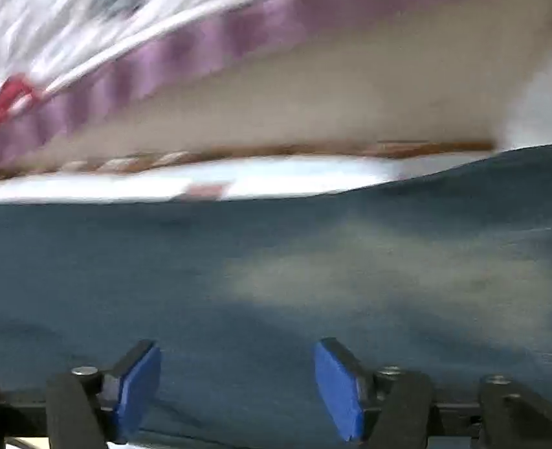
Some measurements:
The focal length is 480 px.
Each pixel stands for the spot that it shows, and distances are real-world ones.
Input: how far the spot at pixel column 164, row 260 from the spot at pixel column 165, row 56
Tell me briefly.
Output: Estimated: 18.4 centimetres.
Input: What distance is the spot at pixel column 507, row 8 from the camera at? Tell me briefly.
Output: About 32.5 centimetres from the camera.
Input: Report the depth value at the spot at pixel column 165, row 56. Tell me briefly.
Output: 39.0 centimetres from the camera.
